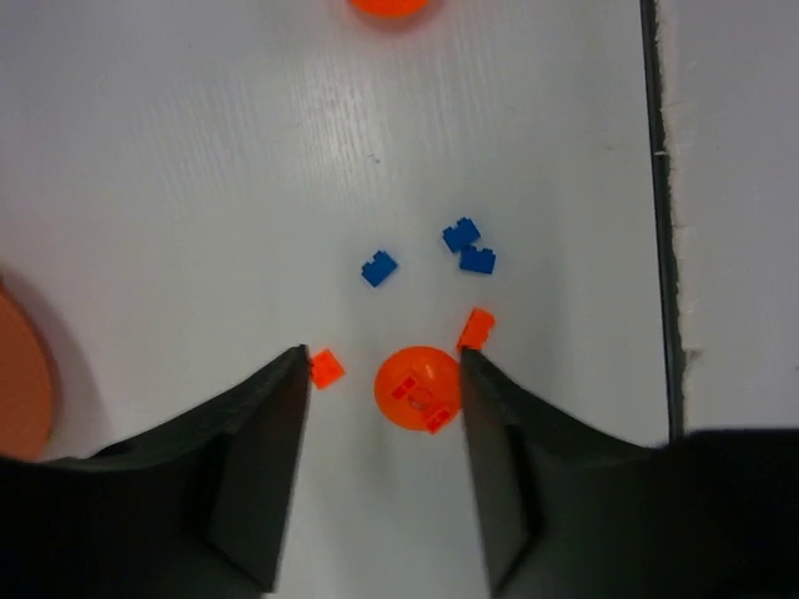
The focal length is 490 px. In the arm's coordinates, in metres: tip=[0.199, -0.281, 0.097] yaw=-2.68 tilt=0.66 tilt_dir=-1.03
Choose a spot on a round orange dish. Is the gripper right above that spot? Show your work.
Round orange dish: pixel (417, 386)
Where the gripper would land: (402, 296)
Error right in the picture ≈ 0.007 m
Error up in the picture ≈ -0.044 m
Picture right, in the arm's axes = (cos(yaw), sin(yaw)) = (cos(-2.68), sin(-2.68)) = (-0.895, -0.445)
Picture up, in the arm's axes = (-sin(yaw), cos(yaw)) = (0.445, -0.895)
Move = error right · picture right + error up · picture up = 0.007 · (-0.895, -0.445) + (-0.044) · (0.445, -0.895) = (-0.026, 0.036) m
Goal = tip + move = (0.199, -0.281) + (-0.026, 0.036) = (0.173, -0.245) m
Length of the move = √((-0.026)² + 0.036²) = 0.044 m
Lined up (within 0.02 m)? 0.044 ≥ 0.02, so no
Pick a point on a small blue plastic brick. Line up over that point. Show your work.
Small blue plastic brick: pixel (376, 271)
Where the gripper would land: (402, 296)
Error right in the picture ≈ -0.012 m
Error up in the picture ≈ 0.014 m
Picture right, in the arm's axes = (cos(yaw), sin(yaw)) = (cos(-2.68), sin(-2.68)) = (-0.895, -0.445)
Picture up, in the arm's axes = (-sin(yaw), cos(yaw)) = (0.445, -0.895)
Move = error right · picture right + error up · picture up = -0.012 · (-0.895, -0.445) + 0.014 · (0.445, -0.895) = (0.017, -0.007) m
Goal = tip + move = (0.199, -0.281) + (0.017, -0.007) = (0.216, -0.288) m
Length of the move = √(0.017² + (-0.007)²) = 0.018 m
Lined up before the move (within 0.02 m)? 0.018 < 0.02, so yes
